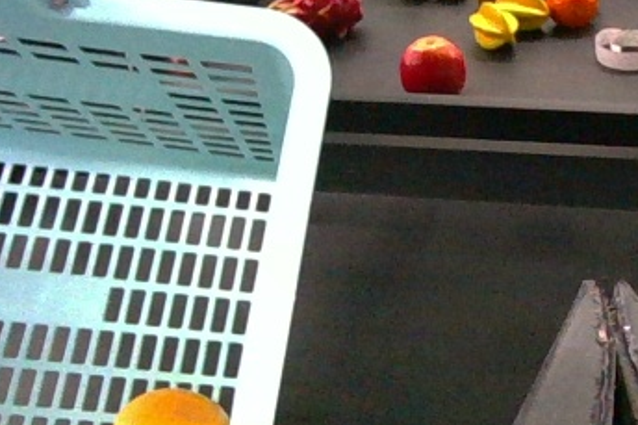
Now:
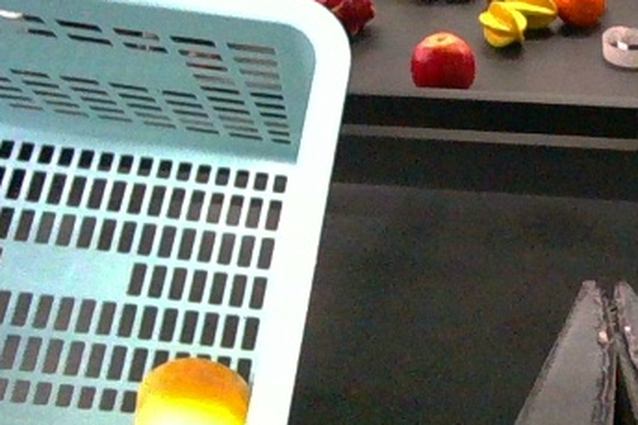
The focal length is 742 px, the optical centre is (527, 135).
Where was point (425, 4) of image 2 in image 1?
[415, 5]
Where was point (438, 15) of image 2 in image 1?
[428, 16]
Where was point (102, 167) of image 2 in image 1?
[77, 187]
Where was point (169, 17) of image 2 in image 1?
[138, 35]
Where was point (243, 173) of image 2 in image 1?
[225, 191]
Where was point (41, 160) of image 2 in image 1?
[12, 180]
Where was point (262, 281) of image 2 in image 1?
[245, 304]
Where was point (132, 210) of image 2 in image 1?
[108, 232]
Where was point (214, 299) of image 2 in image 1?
[195, 325]
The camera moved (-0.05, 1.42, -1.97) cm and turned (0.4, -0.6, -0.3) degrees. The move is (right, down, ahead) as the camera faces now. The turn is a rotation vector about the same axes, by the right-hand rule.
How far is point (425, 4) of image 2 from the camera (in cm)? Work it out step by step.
Same point in image 1: (415, 5)
Lens distortion: small
Corrected for the turn = (415, 5) rotated by (-0.4, 0.6, 0.3) degrees = (424, 10)
Disparity in y = 10 - 4 = 6 px, too small to triangulate
Estimated depth ≈ 137.4 cm
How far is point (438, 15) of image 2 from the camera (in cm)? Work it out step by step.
Same point in image 1: (428, 16)
Lens distortion: small
Corrected for the turn = (428, 16) rotated by (-0.4, 0.6, 0.3) degrees = (437, 21)
Disparity in y = 21 - 15 = 6 px, too small to triangulate
Estimated depth ≈ 132.8 cm
